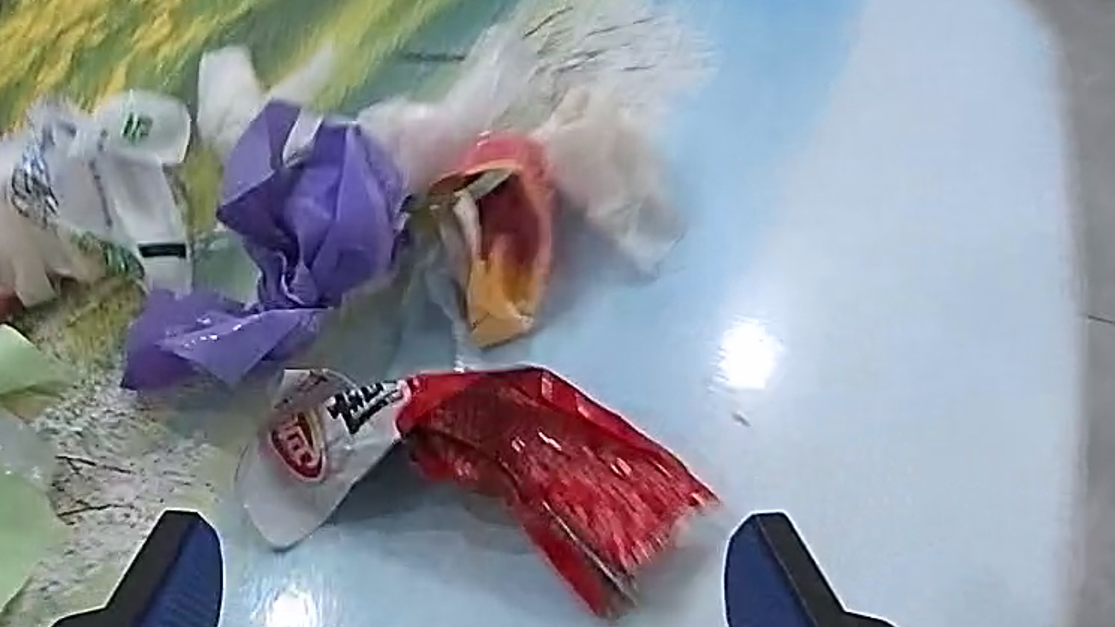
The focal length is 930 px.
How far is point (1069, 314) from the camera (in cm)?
22.0
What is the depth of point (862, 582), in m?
0.181
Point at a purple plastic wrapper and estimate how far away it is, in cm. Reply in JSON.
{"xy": [307, 186], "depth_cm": 22.8}
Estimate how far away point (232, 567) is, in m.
0.209
